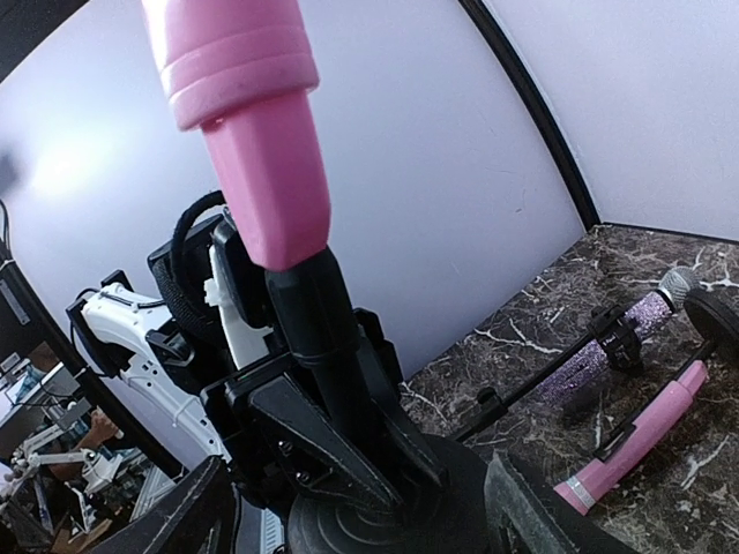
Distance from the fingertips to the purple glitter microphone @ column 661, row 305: 43 cm.
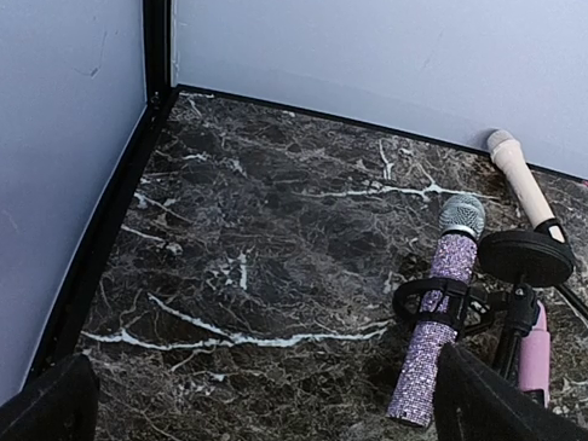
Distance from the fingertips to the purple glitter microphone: 34 cm.
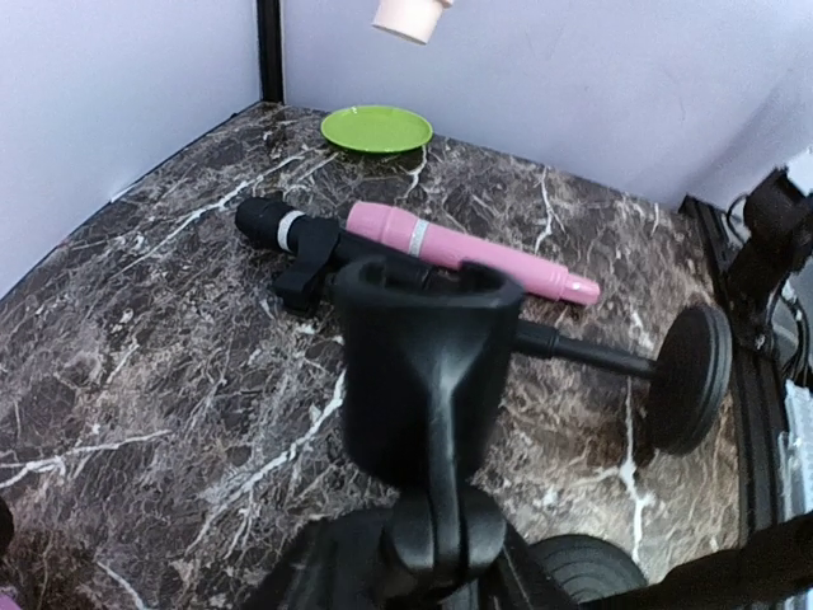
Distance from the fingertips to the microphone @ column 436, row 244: 30 cm.
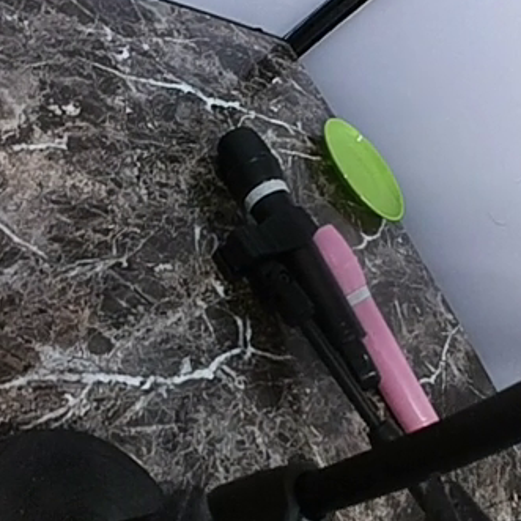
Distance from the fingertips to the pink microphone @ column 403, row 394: 36 cm.
